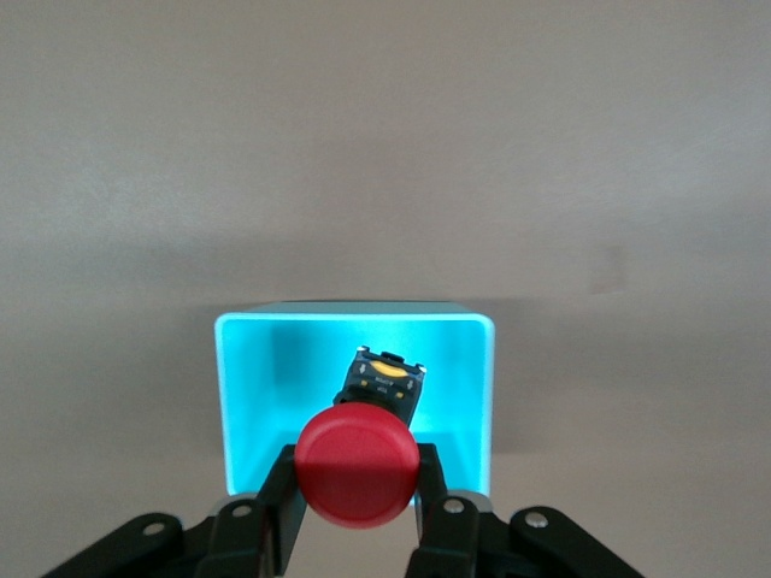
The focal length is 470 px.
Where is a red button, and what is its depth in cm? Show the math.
Pixel: (357, 458)
Opposite edges: (357, 402), (357, 528)
Apparent size = 528 - 402 = 126 px
True size ~ 3.8 cm
Distance from the camera = focal length * true size / apparent size = 470 * 3.8 / 126 = 14.2 cm
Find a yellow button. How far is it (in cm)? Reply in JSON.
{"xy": [394, 372], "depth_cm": 17.4}
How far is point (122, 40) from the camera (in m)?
0.28
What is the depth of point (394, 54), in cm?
28.0
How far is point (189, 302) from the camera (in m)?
0.31
